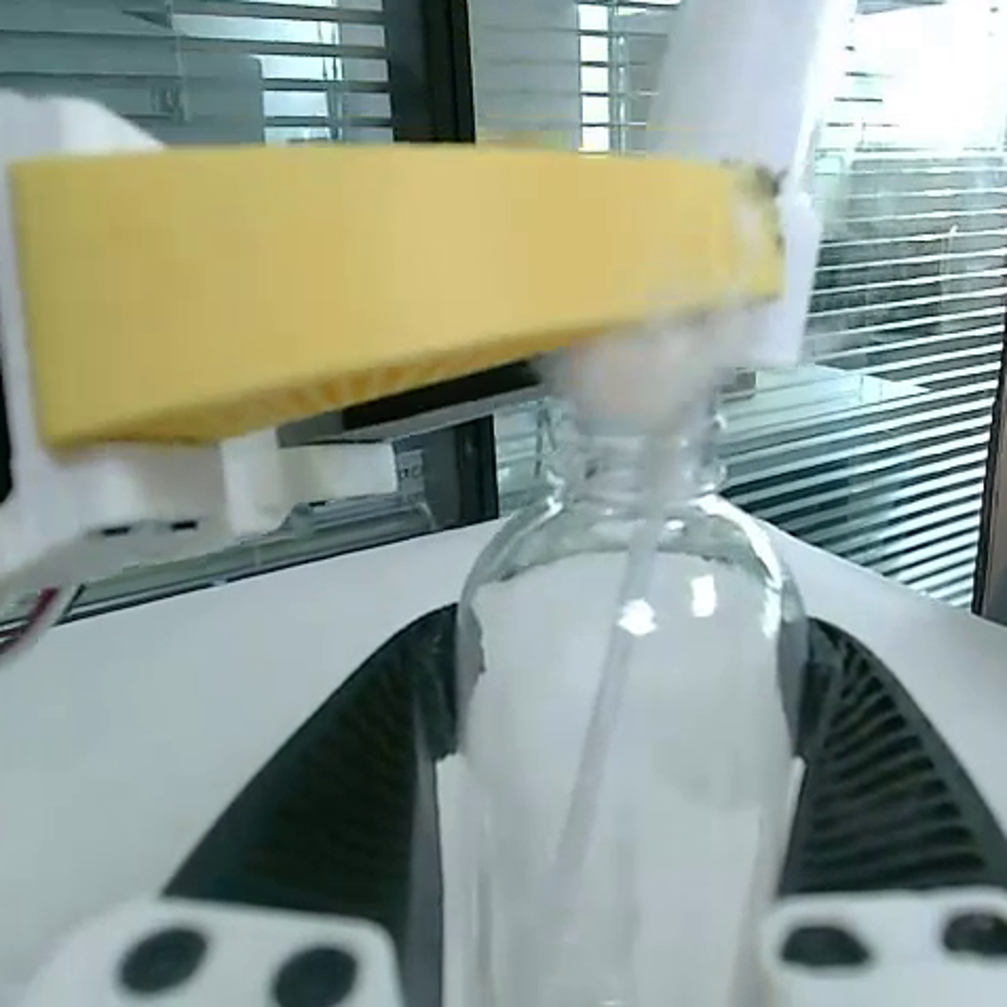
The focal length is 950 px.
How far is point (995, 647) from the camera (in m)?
0.626
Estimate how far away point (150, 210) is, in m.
0.080
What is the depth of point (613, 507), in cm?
11.4
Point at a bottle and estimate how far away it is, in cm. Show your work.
Location: (642, 923)
Edges: (461, 707), (796, 707)
Span in pixels = 796 - 461 = 335 px
True span: about 4.4 cm
Depth = focal length * true span / span in pixels = 950 * 4.4 / 335 = 12.5 cm
